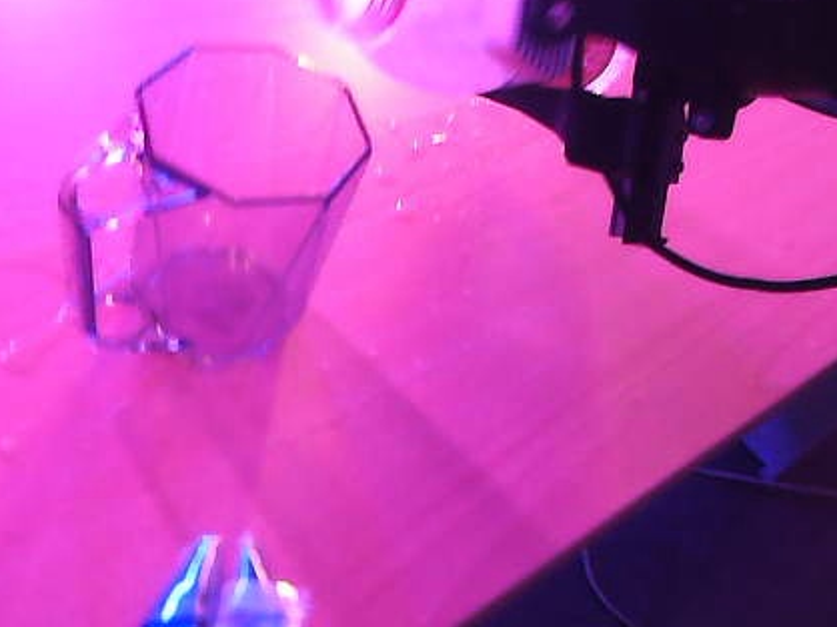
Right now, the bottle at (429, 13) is 24.6cm from the gripper tips.
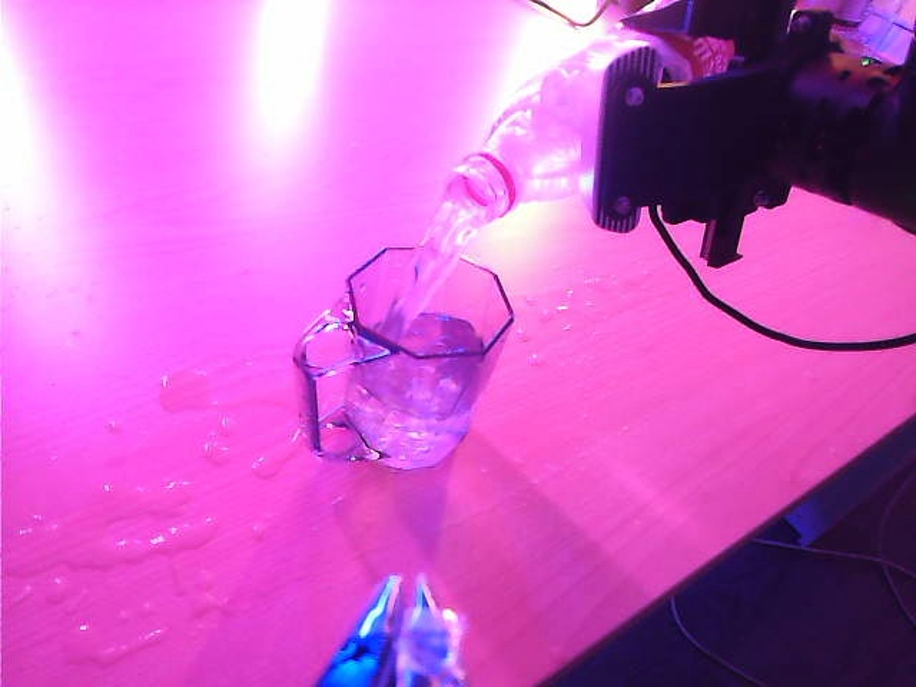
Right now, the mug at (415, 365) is 20.7cm from the gripper tips.
